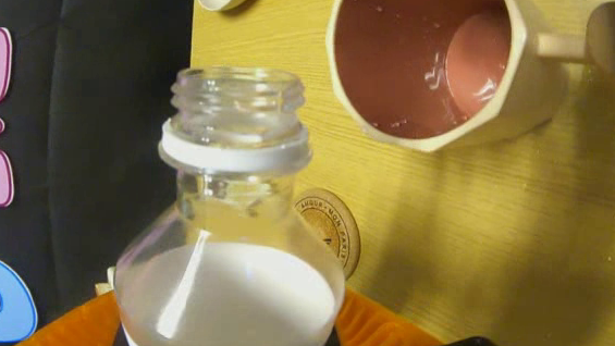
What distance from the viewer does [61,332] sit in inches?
3.27

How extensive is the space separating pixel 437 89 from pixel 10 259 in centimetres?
72.7

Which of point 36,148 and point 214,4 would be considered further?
point 36,148

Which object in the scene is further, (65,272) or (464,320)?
(65,272)

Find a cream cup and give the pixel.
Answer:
(439, 41)

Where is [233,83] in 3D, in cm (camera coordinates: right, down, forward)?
(-1.7, -2.4, 7.9)

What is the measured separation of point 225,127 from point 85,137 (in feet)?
1.949

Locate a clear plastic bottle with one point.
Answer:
[230,252]

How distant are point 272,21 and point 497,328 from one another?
15.69 inches

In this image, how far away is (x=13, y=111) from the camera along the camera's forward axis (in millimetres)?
451

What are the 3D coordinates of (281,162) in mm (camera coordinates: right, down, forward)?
(-6, -3, 82)

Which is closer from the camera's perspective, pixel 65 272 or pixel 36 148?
pixel 36 148

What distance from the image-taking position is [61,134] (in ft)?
1.679

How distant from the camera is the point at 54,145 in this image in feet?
1.668

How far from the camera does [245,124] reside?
0.262 feet

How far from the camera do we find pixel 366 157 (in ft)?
0.945

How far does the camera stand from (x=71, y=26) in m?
0.484

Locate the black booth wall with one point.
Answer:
[111,58]

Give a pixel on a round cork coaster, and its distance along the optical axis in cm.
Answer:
(332,226), 31.3 cm

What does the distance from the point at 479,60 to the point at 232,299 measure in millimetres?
180

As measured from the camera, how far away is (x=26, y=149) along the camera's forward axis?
0.477m

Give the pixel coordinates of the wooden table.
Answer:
(613,252)
